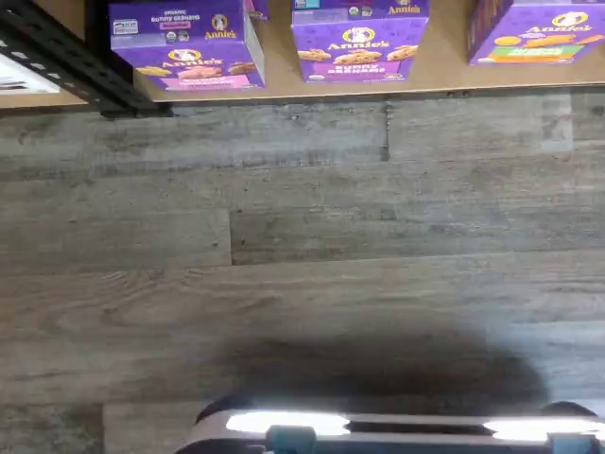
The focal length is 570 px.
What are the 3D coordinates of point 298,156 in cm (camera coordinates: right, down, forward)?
(-1.9, -12.0, 84.5)

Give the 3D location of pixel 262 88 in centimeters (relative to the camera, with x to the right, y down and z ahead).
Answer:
(-6.6, -20.2, 77.6)

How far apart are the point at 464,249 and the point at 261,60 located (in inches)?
15.24

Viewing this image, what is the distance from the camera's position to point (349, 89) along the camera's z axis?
77.7 centimetres

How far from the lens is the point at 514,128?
828 millimetres

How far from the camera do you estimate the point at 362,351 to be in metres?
0.83

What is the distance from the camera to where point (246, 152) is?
85.0 cm

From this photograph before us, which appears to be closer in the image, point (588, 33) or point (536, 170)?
point (588, 33)

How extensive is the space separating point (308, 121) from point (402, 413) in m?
0.45

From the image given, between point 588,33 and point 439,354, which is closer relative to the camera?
point 588,33

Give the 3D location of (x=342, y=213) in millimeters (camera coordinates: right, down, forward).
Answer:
(47, -35, 837)

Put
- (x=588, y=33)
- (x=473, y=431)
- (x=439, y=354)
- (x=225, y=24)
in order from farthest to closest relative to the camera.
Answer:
(x=439, y=354), (x=588, y=33), (x=225, y=24), (x=473, y=431)

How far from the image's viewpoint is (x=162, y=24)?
583 millimetres

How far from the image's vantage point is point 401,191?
833 mm

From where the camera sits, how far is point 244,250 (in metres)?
0.84

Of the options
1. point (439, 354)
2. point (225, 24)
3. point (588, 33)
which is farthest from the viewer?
point (439, 354)

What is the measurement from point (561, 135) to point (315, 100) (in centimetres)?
36.0

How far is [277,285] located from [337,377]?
160mm

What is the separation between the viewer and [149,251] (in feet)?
2.80

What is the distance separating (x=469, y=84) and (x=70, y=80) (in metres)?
0.50

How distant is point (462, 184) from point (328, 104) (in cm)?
22.9

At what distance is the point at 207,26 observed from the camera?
0.58 m
